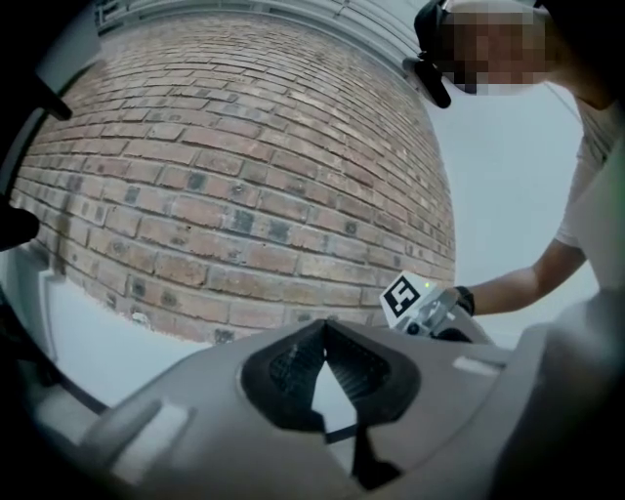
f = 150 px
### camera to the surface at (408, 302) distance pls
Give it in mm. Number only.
192

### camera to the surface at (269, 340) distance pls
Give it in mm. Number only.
71

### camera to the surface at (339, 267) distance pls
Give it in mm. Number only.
346

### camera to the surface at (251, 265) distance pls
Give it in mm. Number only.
271

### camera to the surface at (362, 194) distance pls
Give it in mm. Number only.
398

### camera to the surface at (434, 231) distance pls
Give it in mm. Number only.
554

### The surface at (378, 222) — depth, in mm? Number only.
411

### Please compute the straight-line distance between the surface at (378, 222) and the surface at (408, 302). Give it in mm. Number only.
273

